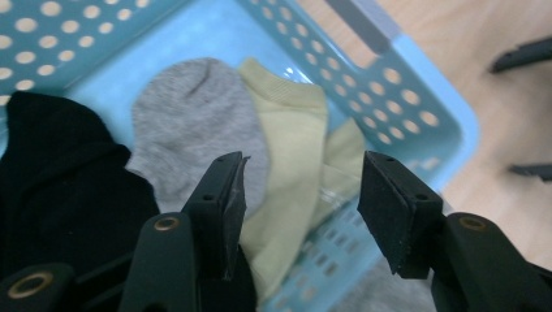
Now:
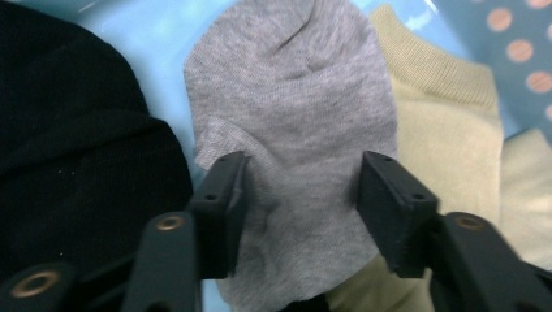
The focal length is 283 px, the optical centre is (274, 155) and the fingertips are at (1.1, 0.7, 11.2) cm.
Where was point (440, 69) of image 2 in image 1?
[288, 90]
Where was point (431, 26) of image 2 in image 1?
[283, 65]
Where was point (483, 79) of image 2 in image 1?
[315, 93]
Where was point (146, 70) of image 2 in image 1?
[109, 116]
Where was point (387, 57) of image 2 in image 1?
[255, 87]
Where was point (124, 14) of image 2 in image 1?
[93, 85]
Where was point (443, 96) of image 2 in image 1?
[293, 105]
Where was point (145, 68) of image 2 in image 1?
[108, 115]
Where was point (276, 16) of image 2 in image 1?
[187, 76]
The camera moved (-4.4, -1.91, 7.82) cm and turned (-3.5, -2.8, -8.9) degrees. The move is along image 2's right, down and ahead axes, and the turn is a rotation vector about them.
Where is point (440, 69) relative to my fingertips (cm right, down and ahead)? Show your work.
In image 1: (288, 90)
Lens distortion: small
With the camera's turn undone = (288, 90) rotated by (3.5, 2.8, 8.9) degrees = (314, 75)
Parallax in x = 314 − 440 = -126 px
Pixels from centre = 314 − 274 = 40 px
Depth = (focal length × move right − pixels from centre × move ahead) / parallax = (283 × (-4.4) − 40 × 7.82) / (-126) = (-1245.2 − 312.8) / (-126) = -1558 / (-126) = 12.4 cm
Right of the camera = (x − centre x) × depth / focal length = (440 − 274) × 12.4 / 283 = 7.3 cm
Down from the camera = (y − centre y) × depth / focal length = (69 − 155) × 12.4 / 283 = -3.8 cm
Offset = (right, down, depth) − fingertips = (7.3, -3.8, 12.4) − (1.1, 0.7, 11.2) = (6.2, -4.5, 1.2) cm
Between the fingers? no
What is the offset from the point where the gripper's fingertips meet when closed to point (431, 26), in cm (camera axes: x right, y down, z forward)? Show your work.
In image 1: (283, 65)
Lens distortion: small
With the camera's turn undone = (283, 65) rotated by (3.5, 2.8, 8.9) degrees = (313, 49)
Parallax in x = 313 − 431 = -118 px
Pixels from centre = 313 − 274 = 39 px
Depth = (focal length × move right − pixels from centre × move ahead) / parallax = (283 × (-4.4) − 39 × 7.82) / (-118) = (-1245.2 − 304.98) / (-118) = -1550.18 / (-118) = 13.1 cm
Right of the camera = (x − centre x) × depth / focal length = (431 − 274) × 13.1 / 283 = 7.3 cm
Down from the camera = (y − centre y) × depth / focal length = (26 − 155) × 13.1 / 283 = -6.0 cm
Offset = (right, down, depth) − fingertips = (7.3, -6.0, 13.1) − (1.1, 0.7, 11.2) = (6.2, -6.7, 1.9) cm
Between the fingers? no
